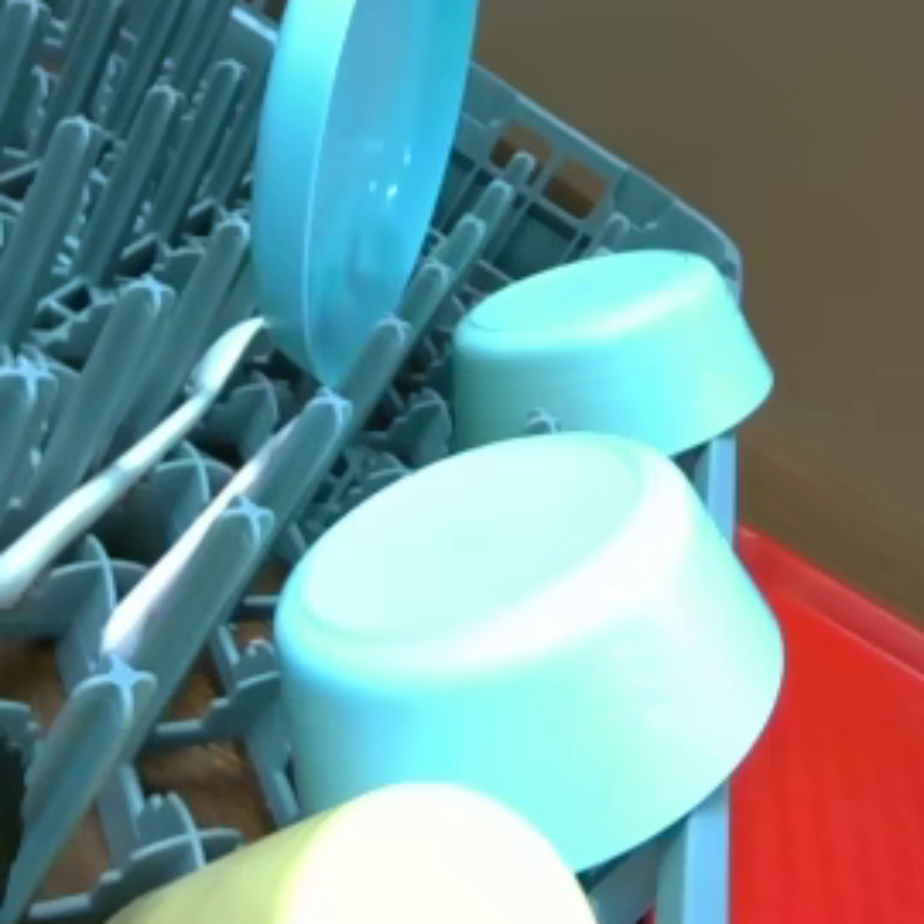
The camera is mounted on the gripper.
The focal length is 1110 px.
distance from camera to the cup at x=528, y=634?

0.214 metres.

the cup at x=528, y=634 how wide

0.104 metres.

